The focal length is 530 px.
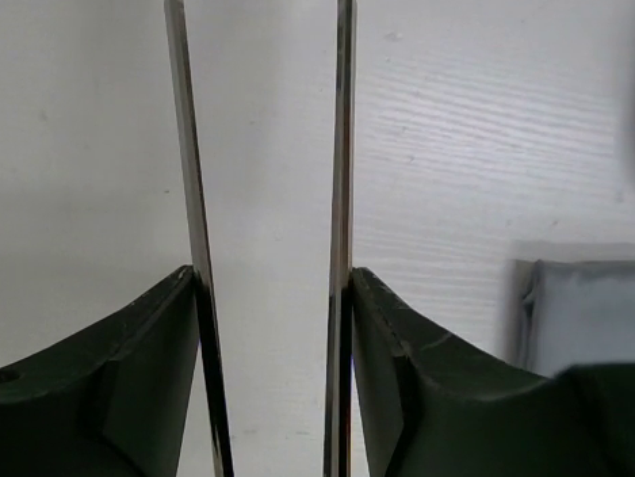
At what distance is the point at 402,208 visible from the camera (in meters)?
0.242

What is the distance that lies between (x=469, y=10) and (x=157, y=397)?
21.2 centimetres

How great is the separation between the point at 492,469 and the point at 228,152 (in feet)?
0.643

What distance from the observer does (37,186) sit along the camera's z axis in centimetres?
22.1

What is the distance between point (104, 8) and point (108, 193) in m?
0.078

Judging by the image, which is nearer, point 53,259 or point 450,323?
point 53,259

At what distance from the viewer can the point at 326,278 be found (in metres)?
0.241

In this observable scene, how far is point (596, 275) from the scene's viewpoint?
0.797ft

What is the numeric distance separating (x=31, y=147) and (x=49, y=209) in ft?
0.090

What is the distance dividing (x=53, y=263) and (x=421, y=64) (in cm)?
18.4

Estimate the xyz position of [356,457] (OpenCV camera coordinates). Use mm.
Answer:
(18, 103, 253)

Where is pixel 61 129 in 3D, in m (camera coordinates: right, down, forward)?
(-0.110, -0.047, 0.220)

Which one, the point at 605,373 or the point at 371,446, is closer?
the point at 605,373

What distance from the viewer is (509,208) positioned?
0.813ft

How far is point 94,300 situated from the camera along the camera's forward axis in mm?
229

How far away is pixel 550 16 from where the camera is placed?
0.240 metres

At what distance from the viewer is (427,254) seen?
245 mm

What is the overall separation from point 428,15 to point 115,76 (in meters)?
0.140

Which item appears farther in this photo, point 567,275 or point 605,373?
point 567,275

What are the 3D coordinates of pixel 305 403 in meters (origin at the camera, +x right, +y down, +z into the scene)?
(-0.006, 0.076, 0.246)

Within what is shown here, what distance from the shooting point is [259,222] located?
0.769 ft

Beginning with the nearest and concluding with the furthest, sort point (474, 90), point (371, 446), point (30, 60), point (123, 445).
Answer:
point (123, 445)
point (371, 446)
point (30, 60)
point (474, 90)

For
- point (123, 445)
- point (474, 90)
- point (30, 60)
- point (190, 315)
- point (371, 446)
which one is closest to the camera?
point (123, 445)
